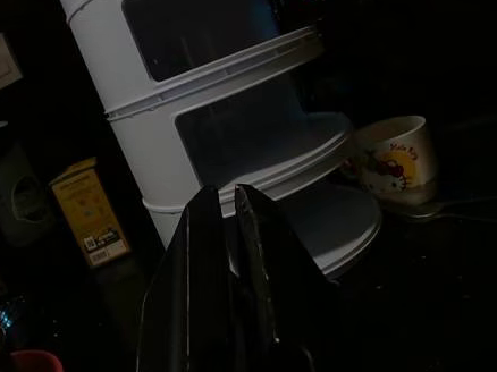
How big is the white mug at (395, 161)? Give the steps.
Actual size ≈ 9.7 cm
Edges: (387, 119), (404, 202)
Apparent size = sqrt((404 - 387)^2 + (202 - 119)^2) = 85 px
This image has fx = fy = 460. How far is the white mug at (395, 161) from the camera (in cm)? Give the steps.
Depth = focal length * actual size / apparent size = 460 * 9.7 / 85 = 52.5 cm
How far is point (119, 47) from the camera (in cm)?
40.9
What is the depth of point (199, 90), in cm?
39.6
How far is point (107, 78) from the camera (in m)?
0.437
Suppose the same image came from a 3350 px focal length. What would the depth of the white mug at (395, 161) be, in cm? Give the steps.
Depth = focal length * actual size / apparent size = 3350 * 9.7 / 85 = 382.3 cm
